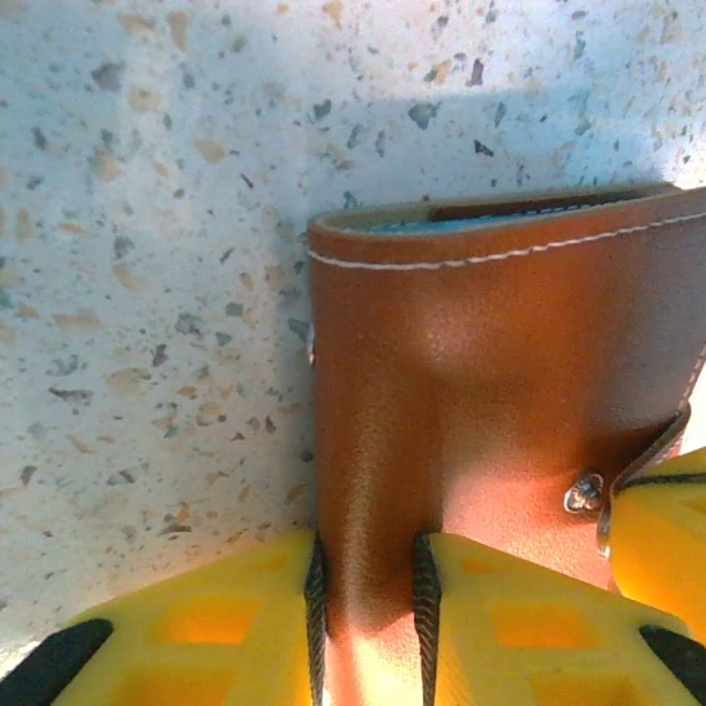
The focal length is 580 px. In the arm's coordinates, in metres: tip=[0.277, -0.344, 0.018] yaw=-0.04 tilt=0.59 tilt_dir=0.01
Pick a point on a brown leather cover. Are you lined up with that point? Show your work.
Brown leather cover: pixel (501, 360)
Going straight down, the gripper lands at: (373, 562)
Error right in the image ≈ 0.013 m
Error up in the image ≈ 0.038 m
Image right, in the arm's axes = (cos(yaw), sin(yaw)) = (cos(-0.04), sin(-0.04)) = (0.999, -0.040)
Image up, in the arm's axes = (-sin(yaw), cos(yaw)) = (0.040, 0.999)
Move = error right × image right + error up × image up = 0.013 × (0.999, -0.040) + 0.038 × (0.040, 0.999) = (0.015, 0.037) m
Goal = tip + move = (0.277, -0.344) + (0.015, 0.037) = (0.292, -0.307) m
Length of the move = √(0.015² + 0.037²) = 0.040 m
Lined up (within 0.02 m)? 0.040 ≥ 0.02, so no
